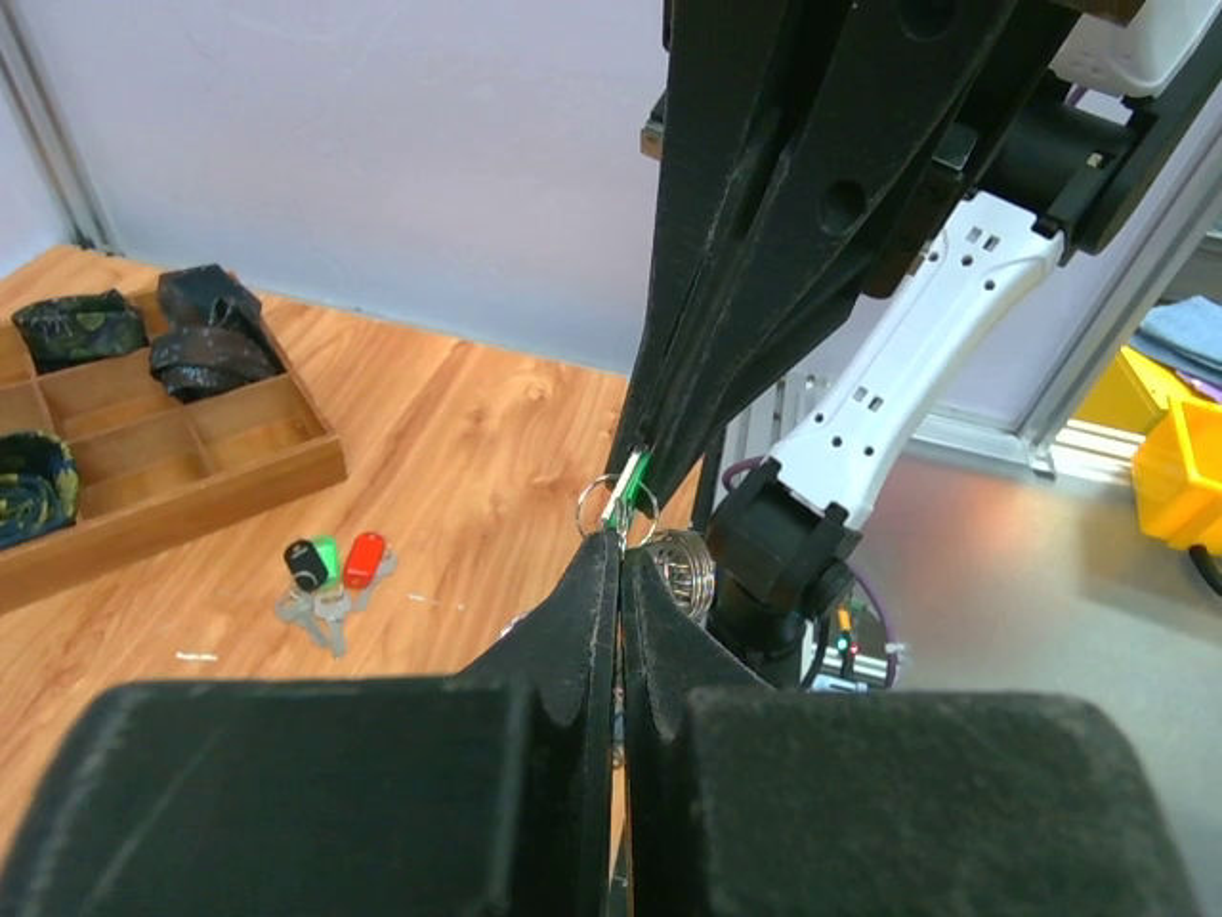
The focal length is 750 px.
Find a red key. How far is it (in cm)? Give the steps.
Position in the image: (367, 553)
Opposite edges: (351, 587), (375, 533)
Size in the image = sqrt((375 - 351)**2 + (587 - 533)**2) = 59 px
True size ~ 4.4 cm
Depth = focal length * true size / size in the image = 750 * 4.4 / 59 = 55.9 cm
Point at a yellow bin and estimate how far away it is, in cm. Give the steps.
Position in the image: (1177, 463)
Opposite edges: (1177, 400), (1177, 547)
Size in the image = 547 - 400 = 147 px
True size ~ 13.0 cm
Depth = focal length * true size / size in the image = 750 * 13.0 / 147 = 66.3 cm
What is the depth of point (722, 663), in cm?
8.5
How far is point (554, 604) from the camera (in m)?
0.11
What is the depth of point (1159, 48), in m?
0.33
